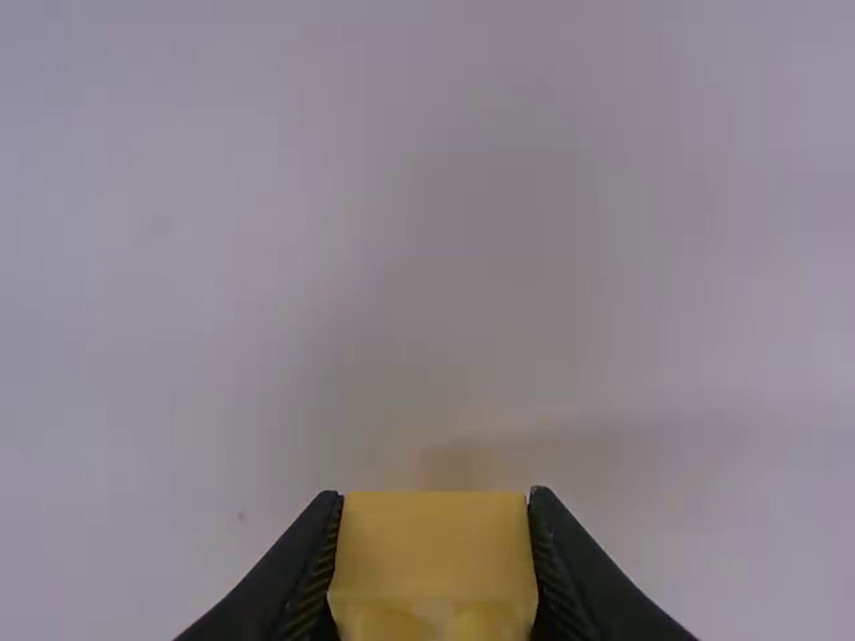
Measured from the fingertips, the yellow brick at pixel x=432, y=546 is 1.3 centimeters away.
